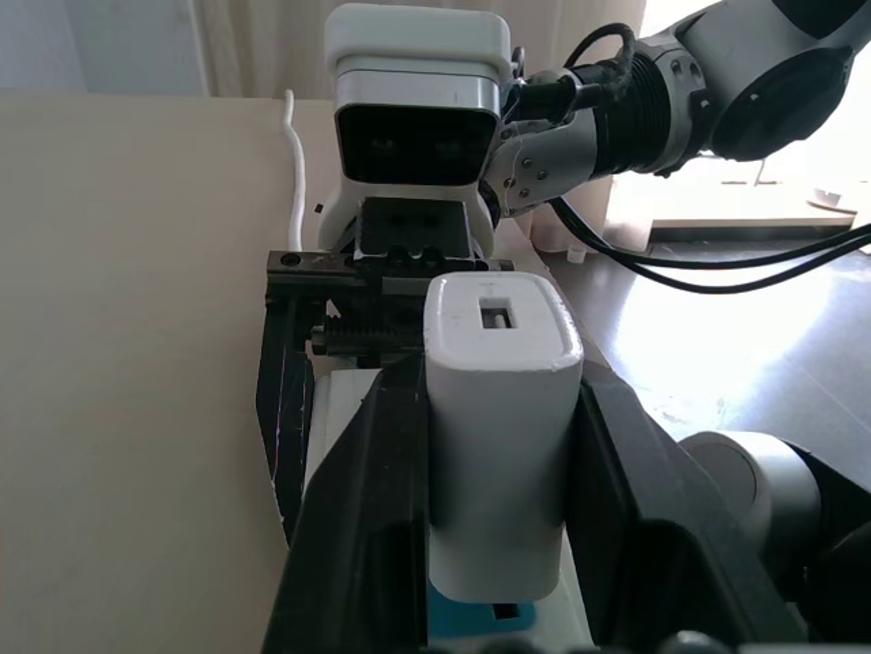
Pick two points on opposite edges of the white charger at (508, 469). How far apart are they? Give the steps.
Physical size: about 5.6 cm
Endpoints: (501, 274), (513, 603)
Size in the image = sqrt((513 - 501)^2 + (603 - 274)^2) = 329 px
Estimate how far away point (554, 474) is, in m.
0.079
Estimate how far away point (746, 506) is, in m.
0.297
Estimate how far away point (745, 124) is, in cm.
26.0
